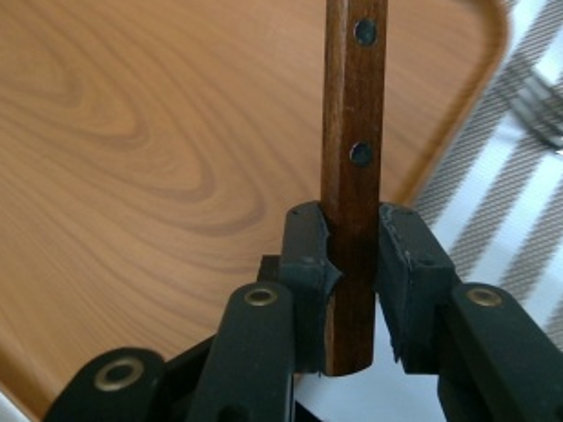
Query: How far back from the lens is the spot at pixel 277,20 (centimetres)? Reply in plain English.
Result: The spot at pixel 277,20 lies at roughly 20 centimetres from the camera.
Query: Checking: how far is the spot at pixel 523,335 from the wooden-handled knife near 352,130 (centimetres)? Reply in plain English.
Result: The vector from the spot at pixel 523,335 to the wooden-handled knife near 352,130 has a length of 5 centimetres.
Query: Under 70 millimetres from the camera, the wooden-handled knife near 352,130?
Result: no
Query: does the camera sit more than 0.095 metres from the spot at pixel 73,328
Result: yes
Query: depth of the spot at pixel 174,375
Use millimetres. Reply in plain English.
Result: The spot at pixel 174,375 lies at roughly 64 millimetres from the camera.
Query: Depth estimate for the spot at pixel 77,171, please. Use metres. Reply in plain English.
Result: The spot at pixel 77,171 is at a depth of 0.21 metres.
